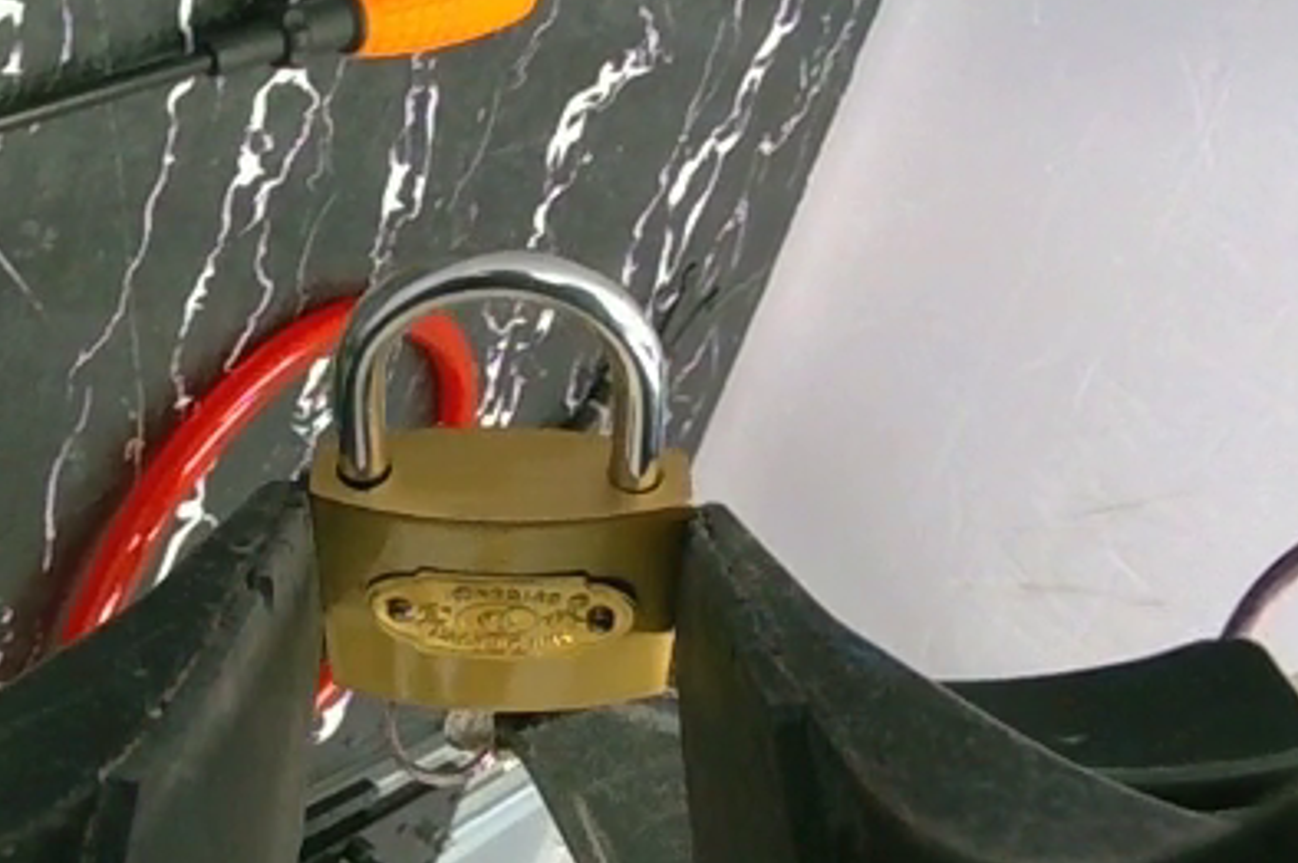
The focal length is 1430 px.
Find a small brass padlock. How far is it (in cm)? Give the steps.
Location: (489, 531)
Edges: (311, 482), (690, 482)
Apparent size = 690 − 311 = 379 px
True size ≈ 3.6 cm
Distance = focal length × true size / apparent size = 1430 × 3.6 / 379 = 13.6 cm
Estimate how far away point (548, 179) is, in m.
0.498
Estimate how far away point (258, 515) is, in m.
0.133
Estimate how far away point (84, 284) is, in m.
0.342
